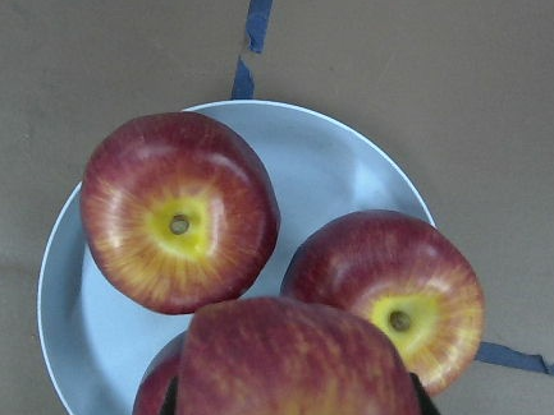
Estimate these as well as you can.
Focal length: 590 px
[request] Guess how far point <474, 221> is from the lens. I need it in m. Format: JSON
[reply] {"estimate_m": 0.291}
[request] what is distance of point <189, 174> to the camera
I need it in m. Format: JSON
[reply] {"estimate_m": 0.205}
[request] what is distance of point <19, 318> to the camera
I need it in m. Format: JSON
[reply] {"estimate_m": 0.275}
[request] How far away from the viewer does point <379, 15> sit, in m? Format: JSON
[reply] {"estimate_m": 0.277}
[request] Would point <206, 28> be more than 0.1 m from the camera in this shot? Format: JSON
[reply] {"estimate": true}
